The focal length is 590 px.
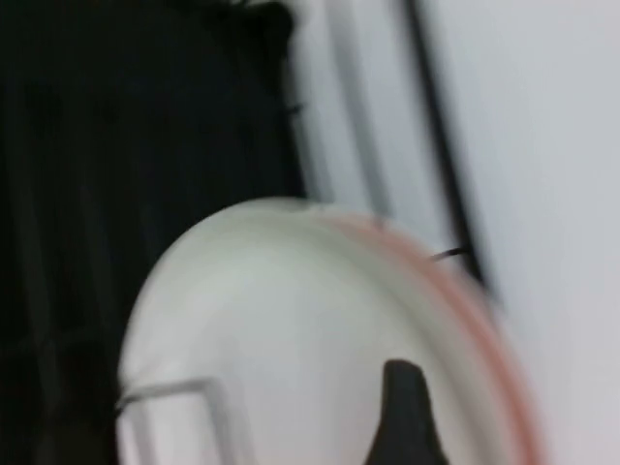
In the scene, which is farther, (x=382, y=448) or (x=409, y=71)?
(x=409, y=71)

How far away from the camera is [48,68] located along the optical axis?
291 millimetres

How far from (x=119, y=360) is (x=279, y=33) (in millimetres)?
245

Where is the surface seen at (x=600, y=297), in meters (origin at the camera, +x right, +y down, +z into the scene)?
(0.133, 0.024, 0.271)

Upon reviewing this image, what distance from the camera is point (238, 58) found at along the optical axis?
37.5 centimetres

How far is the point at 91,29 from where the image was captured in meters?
0.312

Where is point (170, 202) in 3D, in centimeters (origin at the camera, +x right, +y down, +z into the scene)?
(-7.3, -2.3, 31.3)

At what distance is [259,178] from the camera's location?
14.01 inches

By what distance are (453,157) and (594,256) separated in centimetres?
8.8

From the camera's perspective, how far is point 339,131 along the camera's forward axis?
38.5 centimetres

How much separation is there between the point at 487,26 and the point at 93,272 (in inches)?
9.12

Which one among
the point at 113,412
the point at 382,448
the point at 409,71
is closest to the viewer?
the point at 382,448

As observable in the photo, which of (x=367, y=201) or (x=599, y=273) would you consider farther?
(x=367, y=201)

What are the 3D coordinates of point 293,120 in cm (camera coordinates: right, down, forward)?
(-1.0, -8.2, 38.7)

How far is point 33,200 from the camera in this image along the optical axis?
269mm

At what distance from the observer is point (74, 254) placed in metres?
0.274

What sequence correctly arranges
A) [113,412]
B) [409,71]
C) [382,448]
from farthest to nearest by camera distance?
[409,71]
[113,412]
[382,448]

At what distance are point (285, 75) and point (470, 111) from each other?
13.8 cm

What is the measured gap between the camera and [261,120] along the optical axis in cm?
37.1

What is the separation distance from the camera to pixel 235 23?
1.256ft

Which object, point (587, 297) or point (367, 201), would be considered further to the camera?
point (367, 201)

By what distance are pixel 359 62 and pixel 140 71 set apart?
0.136 m

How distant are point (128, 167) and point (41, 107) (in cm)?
4.8
